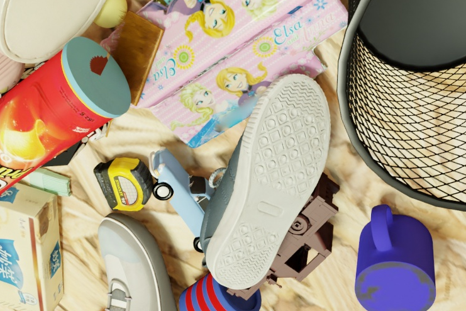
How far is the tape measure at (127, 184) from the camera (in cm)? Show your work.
Edge pixels: (98, 182), (153, 182)
Physical size across the line of sight: about 6.7 cm
Size in the image = 153 - 98 = 55 px
Focal length: about 580 px
Distance from the camera = focal length * physical size / size in the image = 580 * 6.7 / 55 = 70.7 cm
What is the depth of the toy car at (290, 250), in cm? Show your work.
Edge pixels: (338, 185), (244, 299)
Physical size across the line of sight: about 16.8 cm
Size in the image = sqrt((338 - 244)^2 + (299 - 185)^2) = 148 px
Distance from the camera = focal length * physical size / size in the image = 580 * 16.8 / 148 = 65.8 cm
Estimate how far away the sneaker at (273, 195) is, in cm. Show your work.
Edge pixels: (314, 80), (219, 284)
Physical size across the line of sight: about 23.5 cm
Size in the image = sqrt((314 - 219)^2 + (284 - 80)^2) = 225 px
Distance from the camera = focal length * physical size / size in the image = 580 * 23.5 / 225 = 60.6 cm
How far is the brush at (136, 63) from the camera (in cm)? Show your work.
Edge pixels: (159, 27), (132, 104)
Physical size across the line of sight: about 8.2 cm
Size in the image = sqrt((159 - 132)^2 + (104 - 27)^2) = 82 px
Distance from the camera = focal length * physical size / size in the image = 580 * 8.2 / 82 = 58.0 cm
